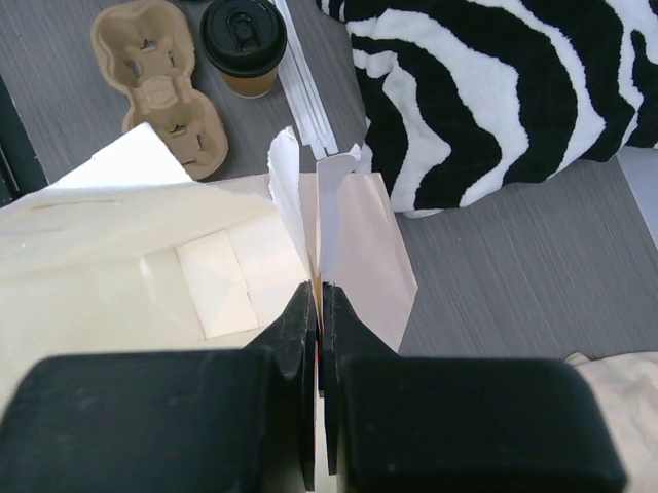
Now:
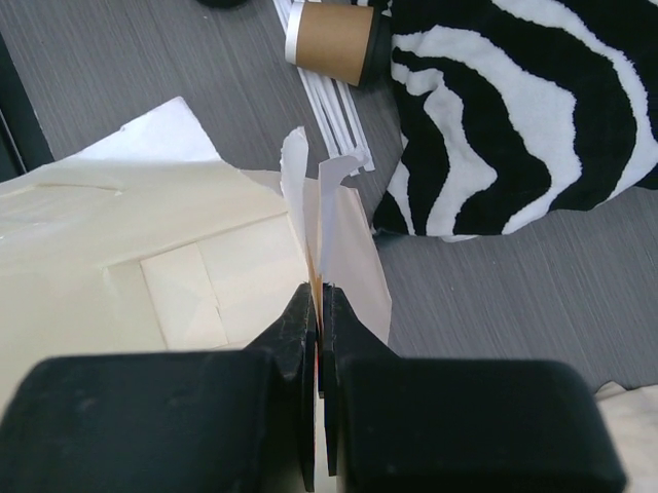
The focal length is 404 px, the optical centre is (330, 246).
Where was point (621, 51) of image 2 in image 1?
[557, 28]
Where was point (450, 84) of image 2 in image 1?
[404, 64]
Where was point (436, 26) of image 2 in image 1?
[387, 9]
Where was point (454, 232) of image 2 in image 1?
[416, 207]
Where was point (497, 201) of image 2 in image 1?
[452, 175]
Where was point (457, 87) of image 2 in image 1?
[410, 67]
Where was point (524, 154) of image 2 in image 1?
[474, 128]
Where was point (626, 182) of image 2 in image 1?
[573, 153]
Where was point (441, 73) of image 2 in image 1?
[395, 54]
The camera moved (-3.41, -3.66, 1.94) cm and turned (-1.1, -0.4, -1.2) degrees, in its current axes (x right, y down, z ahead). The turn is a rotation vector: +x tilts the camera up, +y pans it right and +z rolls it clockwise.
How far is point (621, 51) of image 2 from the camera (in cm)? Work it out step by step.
Same point in image 1: (557, 28)
Lens distortion: small
With the camera's turn undone = (557, 28) rotated by (1.1, 0.4, 1.2) degrees = (568, 22)
Disparity in x = 568 - 621 = -53 px
Pixels from centre = 568 - 330 = 238 px
Depth = (focal length * move right - pixels from centre * move ahead) / disparity = (404 * (-3.41) - 238 * 1.94) / (-53) = (-1377.64 - 461.72) / (-53) = -1839.36 / (-53) = 34.7 cm
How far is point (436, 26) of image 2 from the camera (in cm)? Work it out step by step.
Same point in image 1: (387, 9)
Lens distortion: small
With the camera's turn undone = (387, 9) rotated by (1.1, 0.4, 1.2) degrees = (396, -1)
Disparity in x = 396 - 436 = -40 px
Pixels from centre = 396 - 330 = 66 px
Depth = (focal length * move right - pixels from centre * move ahead) / disparity = (404 * (-3.41) - 66 * 1.94) / (-40) = (-1377.64 - 128.04) / (-40) = -1505.68 / (-40) = 37.6 cm
